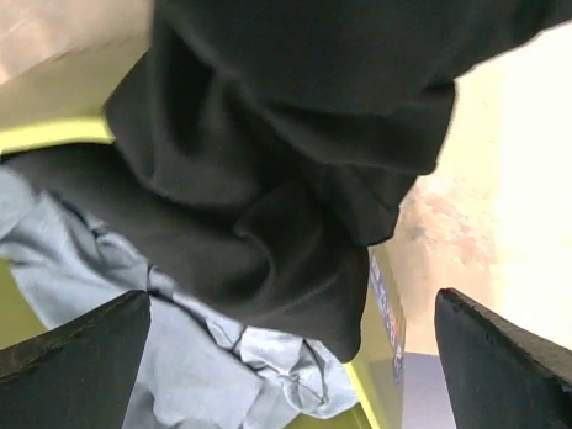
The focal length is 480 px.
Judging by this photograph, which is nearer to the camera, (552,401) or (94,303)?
(552,401)

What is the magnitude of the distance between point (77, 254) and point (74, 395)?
10.61 inches

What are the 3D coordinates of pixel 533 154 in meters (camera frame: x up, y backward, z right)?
(0.041, -0.314, 0.168)

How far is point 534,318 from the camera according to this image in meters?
0.421

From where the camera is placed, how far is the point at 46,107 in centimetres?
21.1

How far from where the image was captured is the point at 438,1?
16.8cm

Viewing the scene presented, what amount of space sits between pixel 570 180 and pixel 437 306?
0.236 metres

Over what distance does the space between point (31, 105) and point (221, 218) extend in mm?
107

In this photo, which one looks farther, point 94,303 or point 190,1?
point 94,303

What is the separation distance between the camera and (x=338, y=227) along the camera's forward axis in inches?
8.55

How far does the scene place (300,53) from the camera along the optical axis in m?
0.157

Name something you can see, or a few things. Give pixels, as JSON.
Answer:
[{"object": "shirt", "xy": [286, 141]}]

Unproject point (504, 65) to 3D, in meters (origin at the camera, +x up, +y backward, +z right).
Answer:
(0.090, -0.280, 0.132)

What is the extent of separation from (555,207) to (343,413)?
26.6cm

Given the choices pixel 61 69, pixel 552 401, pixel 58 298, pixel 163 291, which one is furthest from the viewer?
pixel 163 291

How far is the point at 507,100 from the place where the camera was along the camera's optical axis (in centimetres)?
29.4

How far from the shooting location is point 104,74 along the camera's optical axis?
9.49 inches

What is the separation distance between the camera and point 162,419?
0.458 m
